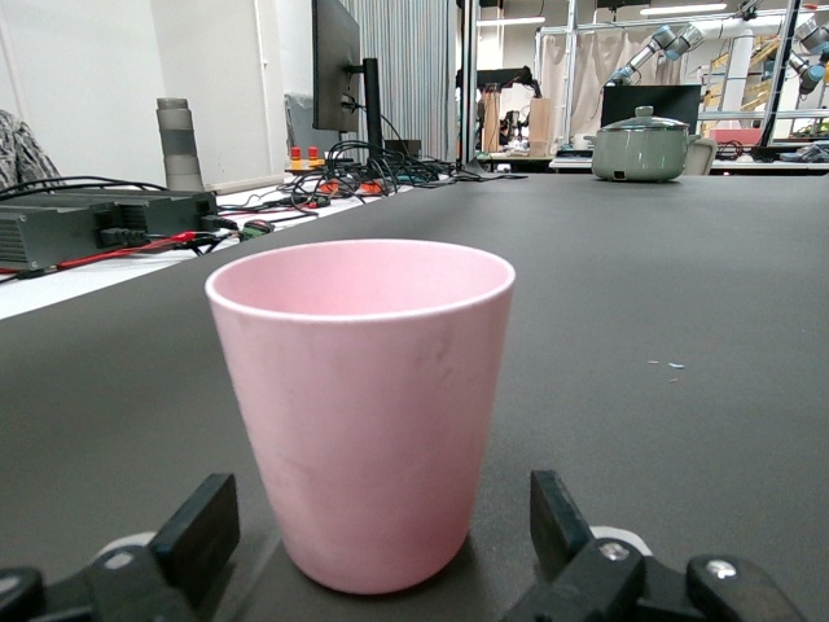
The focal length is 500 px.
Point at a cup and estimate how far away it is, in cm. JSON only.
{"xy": [363, 388], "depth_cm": 9.9}
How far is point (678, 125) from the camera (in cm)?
128.6
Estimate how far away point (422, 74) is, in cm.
278.2
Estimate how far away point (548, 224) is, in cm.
68.9
